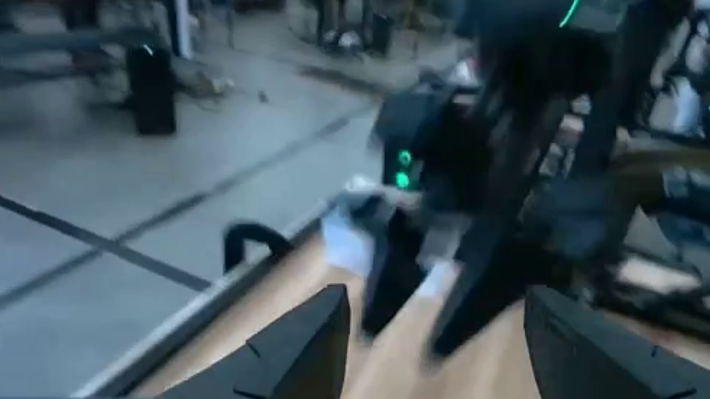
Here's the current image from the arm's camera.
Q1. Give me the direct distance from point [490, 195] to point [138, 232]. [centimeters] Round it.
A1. Close to 230 cm.

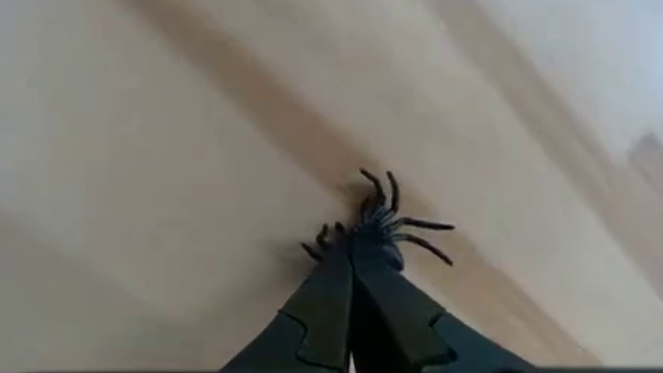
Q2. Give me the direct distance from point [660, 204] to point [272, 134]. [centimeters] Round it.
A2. Close to 10 cm.

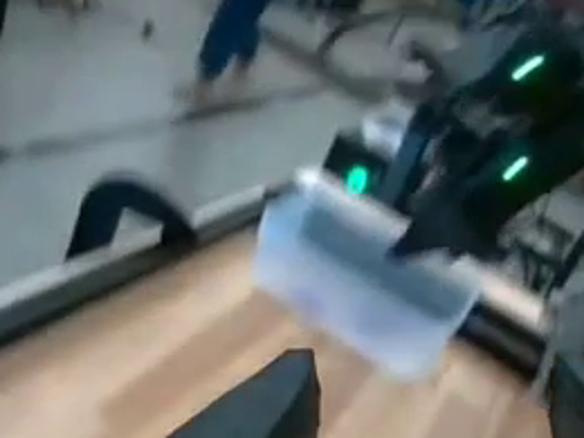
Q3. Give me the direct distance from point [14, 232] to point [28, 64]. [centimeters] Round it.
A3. Close to 136 cm.

